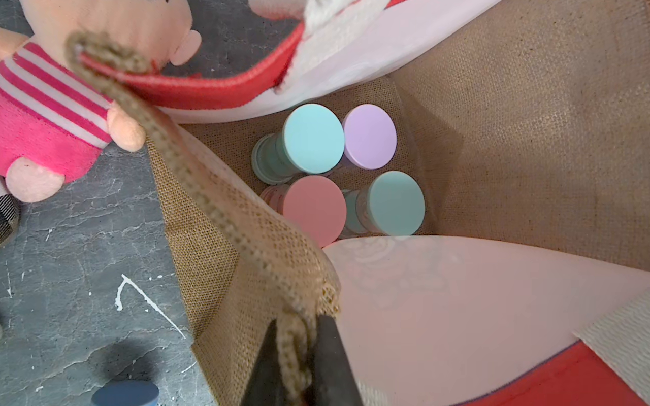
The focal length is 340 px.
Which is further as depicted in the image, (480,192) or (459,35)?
(480,192)

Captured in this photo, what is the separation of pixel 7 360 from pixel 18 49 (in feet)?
0.685

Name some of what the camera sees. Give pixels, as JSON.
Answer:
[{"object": "pink plush doll", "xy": [63, 69]}]

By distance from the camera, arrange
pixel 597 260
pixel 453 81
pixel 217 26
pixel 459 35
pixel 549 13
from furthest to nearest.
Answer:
pixel 217 26
pixel 453 81
pixel 459 35
pixel 597 260
pixel 549 13

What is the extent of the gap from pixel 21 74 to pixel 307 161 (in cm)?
19.5

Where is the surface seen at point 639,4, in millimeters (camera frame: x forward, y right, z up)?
(153, 143, 85)

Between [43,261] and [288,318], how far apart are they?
272mm

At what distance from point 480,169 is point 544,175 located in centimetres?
4.8

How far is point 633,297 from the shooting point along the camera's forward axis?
0.626 ft

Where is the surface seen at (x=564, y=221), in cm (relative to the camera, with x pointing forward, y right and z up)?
(23.9, 15.6, -0.9)

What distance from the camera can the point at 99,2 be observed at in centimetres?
19.4

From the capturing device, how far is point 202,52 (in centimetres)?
29.8

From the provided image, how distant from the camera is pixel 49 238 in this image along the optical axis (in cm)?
25.8

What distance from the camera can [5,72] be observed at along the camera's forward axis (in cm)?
20.0

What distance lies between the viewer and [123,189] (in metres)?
0.275

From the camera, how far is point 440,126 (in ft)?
0.989

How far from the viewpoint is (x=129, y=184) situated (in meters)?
0.277

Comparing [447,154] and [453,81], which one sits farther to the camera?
[447,154]
